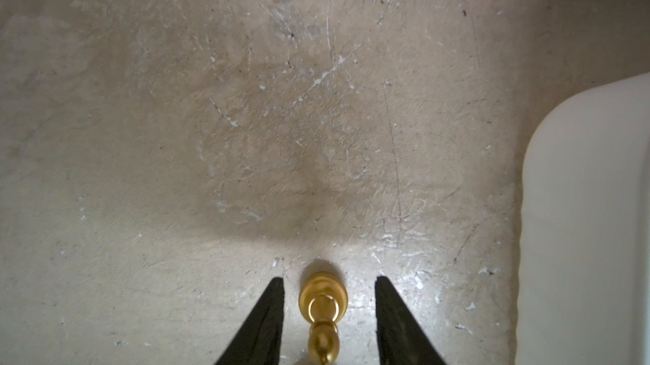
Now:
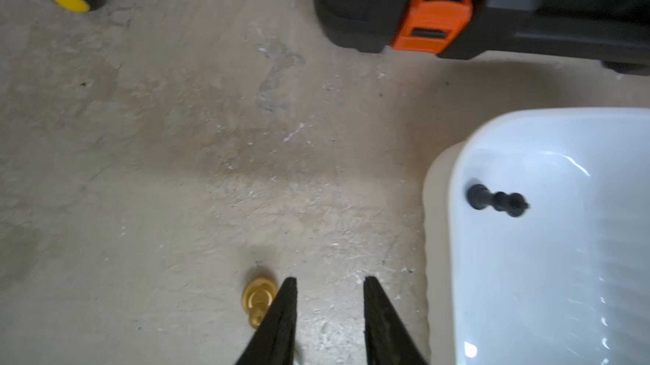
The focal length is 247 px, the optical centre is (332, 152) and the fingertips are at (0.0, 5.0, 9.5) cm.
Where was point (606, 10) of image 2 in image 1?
out of view
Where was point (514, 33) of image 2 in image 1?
out of view
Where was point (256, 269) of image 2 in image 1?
[276, 268]
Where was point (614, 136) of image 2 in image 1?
out of view
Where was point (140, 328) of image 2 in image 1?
[119, 342]
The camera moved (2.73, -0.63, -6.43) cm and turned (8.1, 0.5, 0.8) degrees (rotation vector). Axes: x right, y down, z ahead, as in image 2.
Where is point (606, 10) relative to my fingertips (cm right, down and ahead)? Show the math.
In image 1: out of view, so can't triangulate
Depth ≈ 17.1 cm
Right of the camera ≈ 19.1 cm
Down from the camera ≈ -9.2 cm
From the fingertips = (right, down, depth) - fingertips = (19.1, -9.2, 17.1) - (0.0, 5.0, 9.5) = (19.1, -14.2, 7.6) cm
Would the fingertips close on that exact spot? no
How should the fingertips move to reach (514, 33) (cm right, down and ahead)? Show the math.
In image 1: out of view, so can't triangulate
Depth ≈ 15.5 cm
Right of the camera ≈ 11.4 cm
Down from the camera ≈ -7.0 cm
From the fingertips = (right, down, depth) - fingertips = (11.4, -7.0, 15.5) - (0.0, 5.0, 9.5) = (11.4, -12.0, 6.0) cm
Would the fingertips close on that exact spot? no
